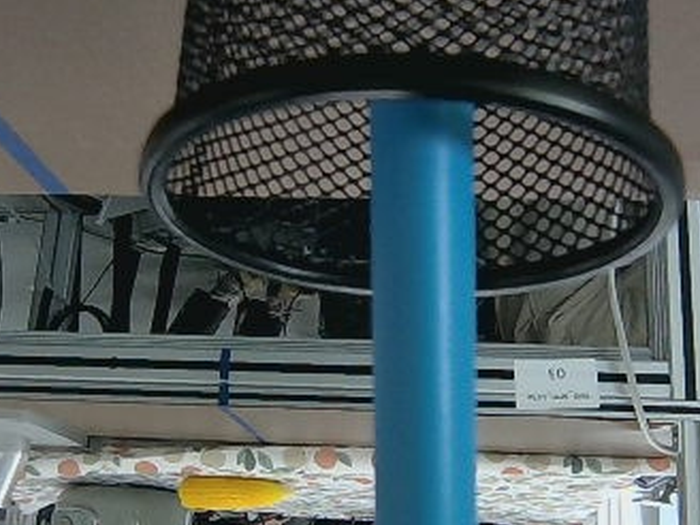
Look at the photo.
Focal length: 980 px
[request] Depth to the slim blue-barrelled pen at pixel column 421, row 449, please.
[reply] 4.2 inches
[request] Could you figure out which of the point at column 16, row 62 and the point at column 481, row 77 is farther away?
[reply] The point at column 16, row 62
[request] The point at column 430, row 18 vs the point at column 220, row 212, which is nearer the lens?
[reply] The point at column 430, row 18
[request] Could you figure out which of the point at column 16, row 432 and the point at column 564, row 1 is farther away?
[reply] The point at column 16, row 432
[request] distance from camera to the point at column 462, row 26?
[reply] 4.0 inches
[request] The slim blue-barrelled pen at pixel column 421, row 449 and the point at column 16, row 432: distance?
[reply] 35.3 inches
